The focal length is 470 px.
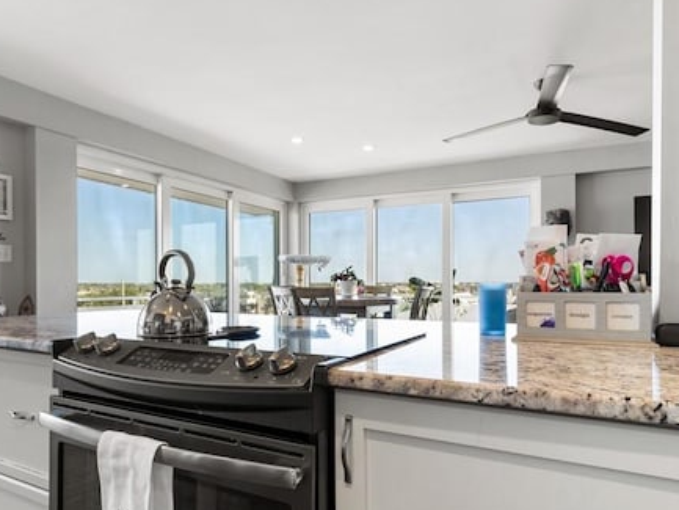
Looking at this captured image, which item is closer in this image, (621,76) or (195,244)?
(621,76)

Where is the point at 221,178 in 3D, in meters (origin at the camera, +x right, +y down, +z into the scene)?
(-1.32, -0.85, 5.31)

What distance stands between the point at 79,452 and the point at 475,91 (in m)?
3.33

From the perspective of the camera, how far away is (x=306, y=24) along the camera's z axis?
2.60 meters

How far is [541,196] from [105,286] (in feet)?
14.9

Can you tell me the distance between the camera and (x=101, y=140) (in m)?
3.94

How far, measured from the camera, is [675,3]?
1.20m

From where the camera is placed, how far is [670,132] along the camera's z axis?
118cm

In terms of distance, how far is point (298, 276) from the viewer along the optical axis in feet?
18.9

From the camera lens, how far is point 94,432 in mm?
1028

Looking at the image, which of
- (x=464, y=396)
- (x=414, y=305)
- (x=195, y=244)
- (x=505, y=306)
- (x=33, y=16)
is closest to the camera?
(x=464, y=396)

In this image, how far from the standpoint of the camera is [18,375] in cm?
131

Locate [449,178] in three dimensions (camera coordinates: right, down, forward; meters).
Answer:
(1.30, -0.90, 5.72)

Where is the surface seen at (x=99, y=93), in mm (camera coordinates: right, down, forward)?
(-1770, -1180, 3519)

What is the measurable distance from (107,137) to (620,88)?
3961mm

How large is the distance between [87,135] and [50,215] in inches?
29.1

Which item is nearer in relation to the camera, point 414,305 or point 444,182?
point 414,305

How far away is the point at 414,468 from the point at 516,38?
2.70 m

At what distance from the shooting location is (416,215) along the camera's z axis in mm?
6116

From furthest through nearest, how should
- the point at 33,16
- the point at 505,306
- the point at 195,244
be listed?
1. the point at 195,244
2. the point at 33,16
3. the point at 505,306

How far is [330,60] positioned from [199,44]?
779 millimetres

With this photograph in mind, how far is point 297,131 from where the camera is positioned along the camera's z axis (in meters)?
4.39

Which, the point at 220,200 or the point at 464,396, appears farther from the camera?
the point at 220,200
